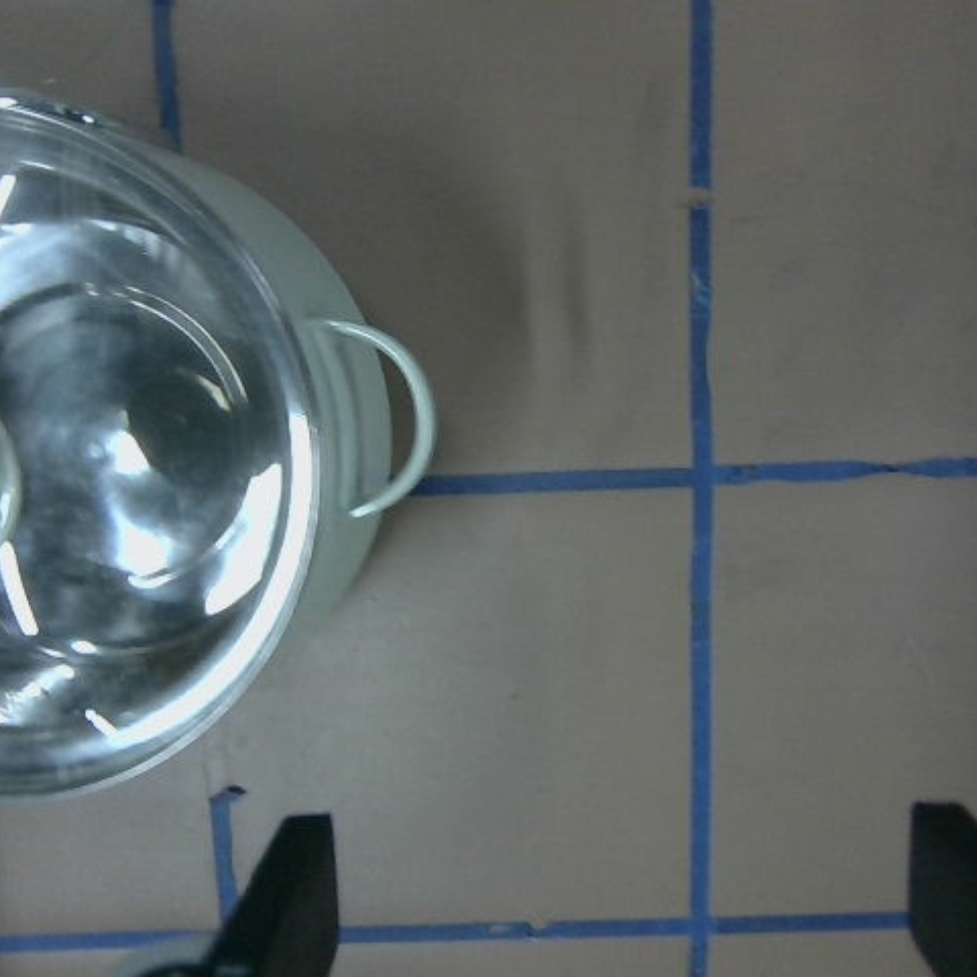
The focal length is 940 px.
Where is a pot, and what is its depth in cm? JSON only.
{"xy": [141, 426], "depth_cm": 40.8}
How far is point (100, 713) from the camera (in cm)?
35.4
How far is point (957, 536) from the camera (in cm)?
45.3
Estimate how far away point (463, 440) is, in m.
0.448
